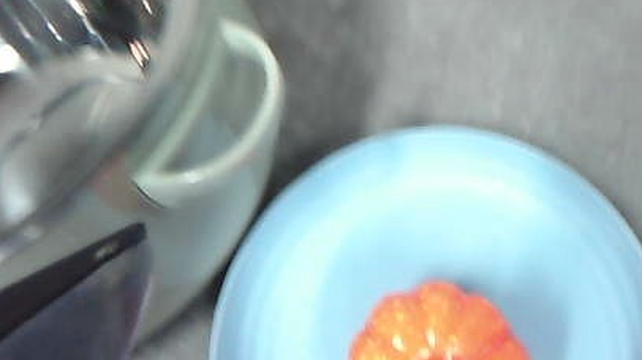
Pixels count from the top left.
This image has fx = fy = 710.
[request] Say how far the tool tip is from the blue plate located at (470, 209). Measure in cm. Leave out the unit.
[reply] 22.3
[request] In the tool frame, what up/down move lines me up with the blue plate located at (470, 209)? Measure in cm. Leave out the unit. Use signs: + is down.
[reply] 10.3
